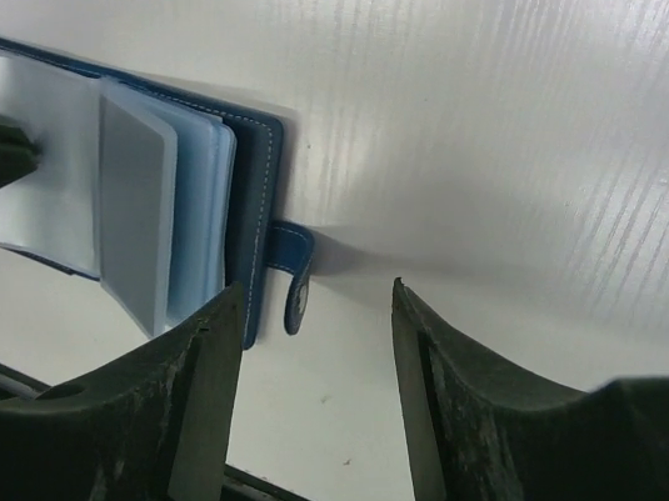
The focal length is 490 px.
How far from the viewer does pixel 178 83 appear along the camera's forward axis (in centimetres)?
18.5

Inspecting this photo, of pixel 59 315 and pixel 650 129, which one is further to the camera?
pixel 59 315

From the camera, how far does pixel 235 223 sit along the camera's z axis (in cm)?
18.7

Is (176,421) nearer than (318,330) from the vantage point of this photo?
Yes

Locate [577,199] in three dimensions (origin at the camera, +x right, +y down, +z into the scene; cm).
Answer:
(7.6, -1.6, 15.2)

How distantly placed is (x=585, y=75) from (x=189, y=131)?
0.127 m

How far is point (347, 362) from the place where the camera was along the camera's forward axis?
0.684 feet

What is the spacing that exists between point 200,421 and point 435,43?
0.408 feet

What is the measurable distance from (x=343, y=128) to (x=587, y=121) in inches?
3.02

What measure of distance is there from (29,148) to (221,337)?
15.1cm

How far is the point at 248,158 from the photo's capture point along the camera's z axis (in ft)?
0.579

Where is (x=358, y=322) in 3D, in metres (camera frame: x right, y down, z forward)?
(0.010, 0.029, 0.199)

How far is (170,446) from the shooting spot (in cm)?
8.4

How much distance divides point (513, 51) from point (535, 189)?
43 mm

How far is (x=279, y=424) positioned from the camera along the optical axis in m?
0.238

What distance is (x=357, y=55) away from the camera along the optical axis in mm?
158

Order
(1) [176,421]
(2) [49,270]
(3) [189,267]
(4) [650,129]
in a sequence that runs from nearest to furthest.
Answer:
(1) [176,421]
(4) [650,129]
(3) [189,267]
(2) [49,270]

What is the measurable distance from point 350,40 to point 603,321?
0.412ft

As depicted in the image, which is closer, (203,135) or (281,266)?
(203,135)

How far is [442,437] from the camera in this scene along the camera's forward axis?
0.270 ft

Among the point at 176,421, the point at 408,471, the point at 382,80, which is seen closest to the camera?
the point at 176,421

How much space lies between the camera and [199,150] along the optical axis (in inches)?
6.68

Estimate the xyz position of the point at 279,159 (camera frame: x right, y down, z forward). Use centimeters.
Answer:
(-2.0, -3.3, 17.8)
